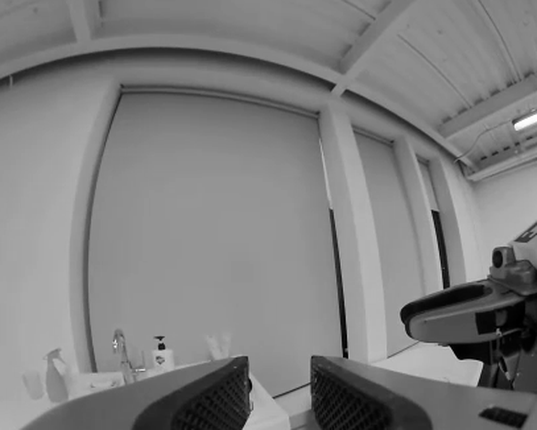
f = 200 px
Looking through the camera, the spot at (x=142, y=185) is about 1.1 m away.
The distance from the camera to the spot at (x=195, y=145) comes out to 1.3 m.
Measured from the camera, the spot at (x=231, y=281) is 1.1 m away.
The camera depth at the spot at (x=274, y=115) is 1.6 m.
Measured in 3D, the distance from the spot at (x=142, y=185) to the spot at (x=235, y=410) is 1.3 m.
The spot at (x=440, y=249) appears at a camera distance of 2.0 m.
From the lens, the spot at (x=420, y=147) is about 2.2 m away.
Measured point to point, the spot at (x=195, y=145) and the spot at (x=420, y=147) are 2.6 m apart.
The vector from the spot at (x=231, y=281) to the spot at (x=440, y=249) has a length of 2.6 m.
